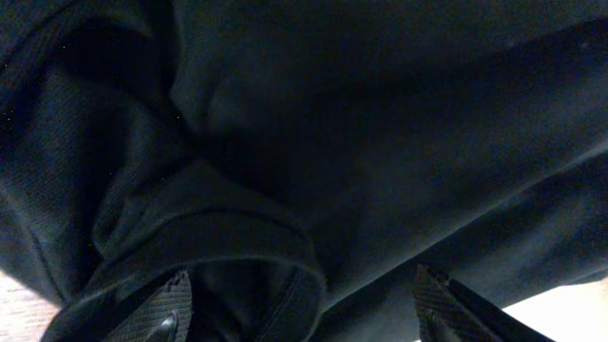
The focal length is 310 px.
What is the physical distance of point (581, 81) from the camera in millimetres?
152

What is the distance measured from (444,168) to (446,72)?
0.145 feet

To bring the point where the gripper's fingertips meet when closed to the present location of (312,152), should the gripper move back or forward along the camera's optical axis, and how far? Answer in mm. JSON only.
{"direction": "forward", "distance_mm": 34}

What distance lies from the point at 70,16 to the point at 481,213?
0.576ft

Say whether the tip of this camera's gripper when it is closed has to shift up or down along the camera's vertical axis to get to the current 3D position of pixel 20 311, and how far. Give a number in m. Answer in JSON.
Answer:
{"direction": "down", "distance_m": 0.020}

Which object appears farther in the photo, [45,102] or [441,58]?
[441,58]

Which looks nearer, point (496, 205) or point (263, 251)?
point (263, 251)

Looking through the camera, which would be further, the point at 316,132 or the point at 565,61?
the point at 565,61

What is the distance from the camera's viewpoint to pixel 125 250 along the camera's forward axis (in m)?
0.087

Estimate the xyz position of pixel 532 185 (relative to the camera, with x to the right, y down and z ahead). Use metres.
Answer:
(0.125, 0.008, 0.168)

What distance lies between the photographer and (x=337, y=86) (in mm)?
126

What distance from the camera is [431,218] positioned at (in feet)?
0.481

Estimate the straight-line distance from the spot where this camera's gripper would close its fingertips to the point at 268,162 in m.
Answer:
0.050

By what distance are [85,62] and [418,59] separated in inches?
4.82

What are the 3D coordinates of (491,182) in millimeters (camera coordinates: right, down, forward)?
(91, 5, 150)

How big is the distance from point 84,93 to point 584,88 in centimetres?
21.3

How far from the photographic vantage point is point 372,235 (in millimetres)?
143

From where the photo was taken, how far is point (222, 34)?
0.349 ft

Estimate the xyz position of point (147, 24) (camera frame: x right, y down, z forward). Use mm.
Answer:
(-49, -46, 94)

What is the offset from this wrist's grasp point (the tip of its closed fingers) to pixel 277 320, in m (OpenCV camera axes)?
(-0.010, 0.028, 0.031)

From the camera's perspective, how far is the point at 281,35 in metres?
0.112

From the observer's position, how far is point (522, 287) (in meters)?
0.168

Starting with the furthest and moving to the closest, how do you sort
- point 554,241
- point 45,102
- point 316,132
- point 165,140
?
point 554,241, point 316,132, point 165,140, point 45,102

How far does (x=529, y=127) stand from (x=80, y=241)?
193mm

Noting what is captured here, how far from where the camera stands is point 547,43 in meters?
0.151

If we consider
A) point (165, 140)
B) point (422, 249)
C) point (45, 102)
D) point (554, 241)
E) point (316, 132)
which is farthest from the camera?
point (554, 241)
